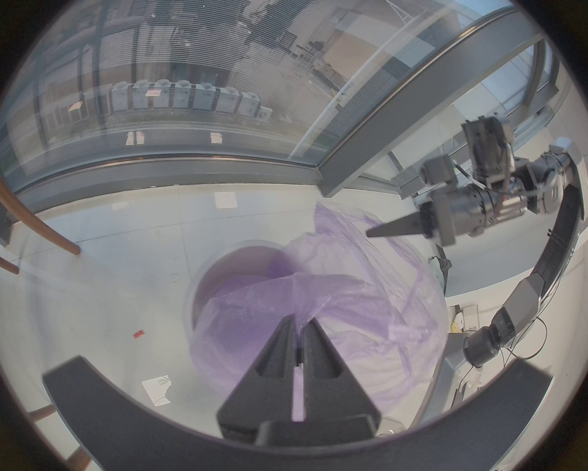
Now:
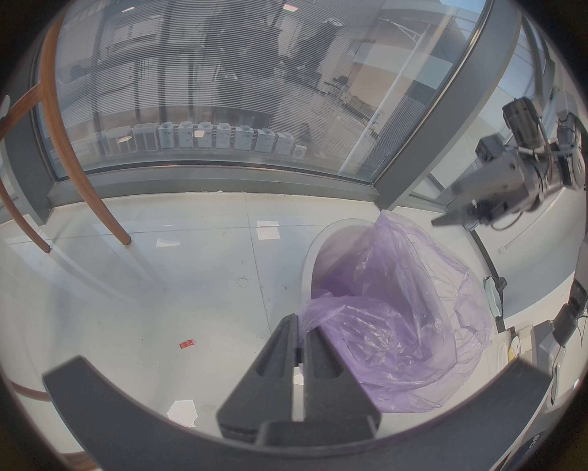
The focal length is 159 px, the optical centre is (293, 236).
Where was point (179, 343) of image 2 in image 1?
[132, 334]
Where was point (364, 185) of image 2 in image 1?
[308, 169]
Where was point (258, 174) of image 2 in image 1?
[189, 166]
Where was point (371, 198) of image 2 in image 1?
[313, 182]
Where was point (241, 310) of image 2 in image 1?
[177, 302]
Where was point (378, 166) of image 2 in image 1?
[326, 150]
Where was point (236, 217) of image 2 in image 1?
[168, 214]
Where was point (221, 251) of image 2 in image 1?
[156, 250]
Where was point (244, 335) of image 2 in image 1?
[181, 322]
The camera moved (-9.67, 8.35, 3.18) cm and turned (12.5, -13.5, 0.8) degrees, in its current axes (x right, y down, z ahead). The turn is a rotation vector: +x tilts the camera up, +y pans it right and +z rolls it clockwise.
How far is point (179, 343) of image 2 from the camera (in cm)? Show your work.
Same point in image 1: (132, 334)
Lens distortion: too large to triangulate
Estimated depth: about 22.2 cm
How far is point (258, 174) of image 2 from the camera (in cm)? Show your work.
Same point in image 1: (189, 166)
Lens distortion: too large to triangulate
Estimated depth: about 46.7 cm
